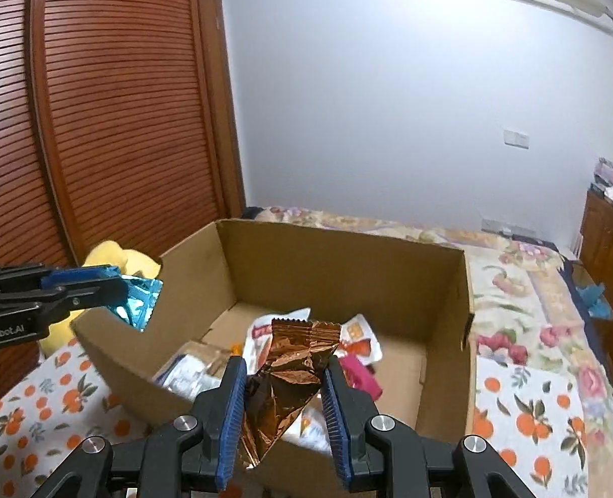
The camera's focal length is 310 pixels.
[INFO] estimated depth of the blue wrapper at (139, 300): 18.1 cm
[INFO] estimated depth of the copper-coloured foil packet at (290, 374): 10.4 cm
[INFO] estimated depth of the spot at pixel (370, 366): 31.7 cm
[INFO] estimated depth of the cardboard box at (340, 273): 35.6 cm
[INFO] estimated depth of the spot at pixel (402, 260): 31.9 cm
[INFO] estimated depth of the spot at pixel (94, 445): 5.4 cm
